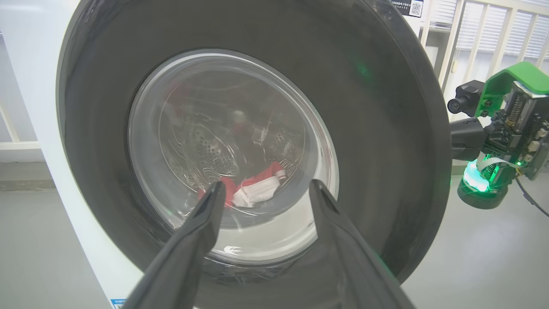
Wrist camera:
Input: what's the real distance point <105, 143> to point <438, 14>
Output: 1.587m.
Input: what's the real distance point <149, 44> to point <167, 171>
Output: 0.219m.
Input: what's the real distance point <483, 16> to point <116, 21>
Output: 1.688m.
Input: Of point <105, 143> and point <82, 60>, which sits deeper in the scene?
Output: Point <105, 143>.
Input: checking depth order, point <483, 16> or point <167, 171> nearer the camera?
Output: Point <167, 171>.
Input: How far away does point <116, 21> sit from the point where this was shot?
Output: 0.243m.
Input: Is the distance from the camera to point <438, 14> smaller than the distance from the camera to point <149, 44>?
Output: No.
